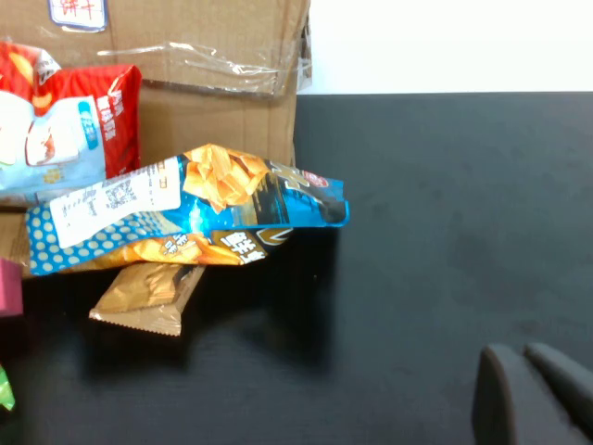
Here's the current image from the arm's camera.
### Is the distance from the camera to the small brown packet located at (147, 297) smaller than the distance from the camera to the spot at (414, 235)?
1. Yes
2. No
1.

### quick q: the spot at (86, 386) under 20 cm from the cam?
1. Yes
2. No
2.

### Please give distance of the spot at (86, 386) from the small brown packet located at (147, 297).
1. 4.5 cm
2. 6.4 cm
2.

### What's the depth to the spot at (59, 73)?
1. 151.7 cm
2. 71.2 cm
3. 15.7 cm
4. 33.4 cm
4.

